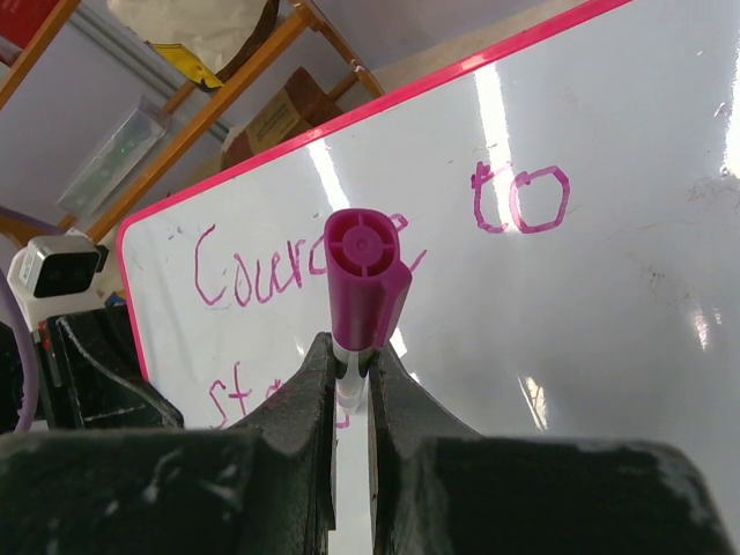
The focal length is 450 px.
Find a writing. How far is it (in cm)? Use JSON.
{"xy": [483, 174], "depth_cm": 17.1}
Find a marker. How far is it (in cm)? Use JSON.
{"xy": [368, 276], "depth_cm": 7.2}
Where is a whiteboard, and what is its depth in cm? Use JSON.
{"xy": [556, 182], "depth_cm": 15.7}
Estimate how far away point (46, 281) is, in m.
0.325
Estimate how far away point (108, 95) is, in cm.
73.0
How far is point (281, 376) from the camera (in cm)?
24.5
